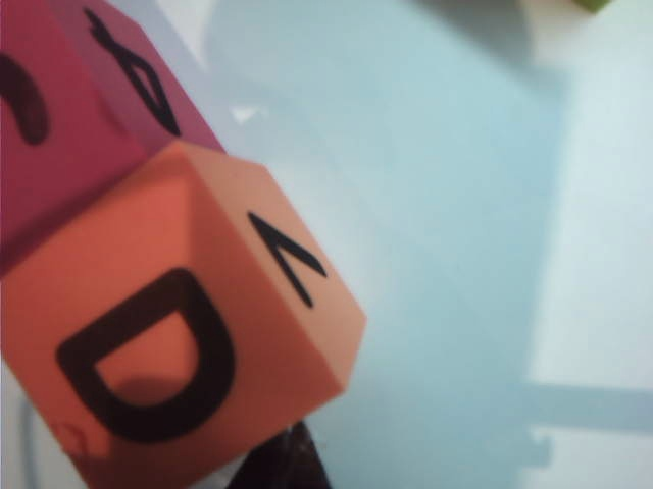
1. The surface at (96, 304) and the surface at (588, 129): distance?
Somewhere around 11.8 cm.
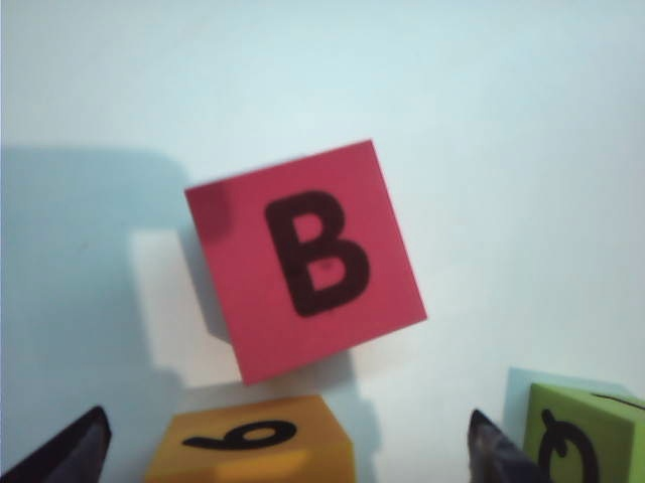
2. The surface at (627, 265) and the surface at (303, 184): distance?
Somewhere around 15.3 cm.
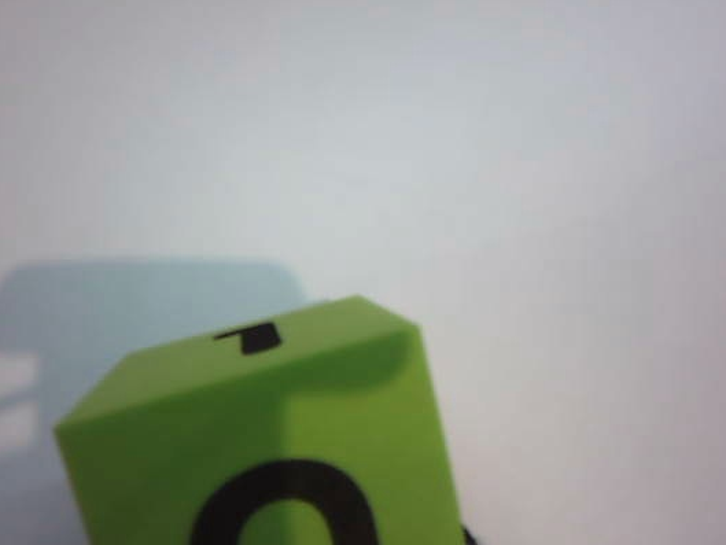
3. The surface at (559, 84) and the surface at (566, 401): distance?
Somewhere around 9.2 cm.
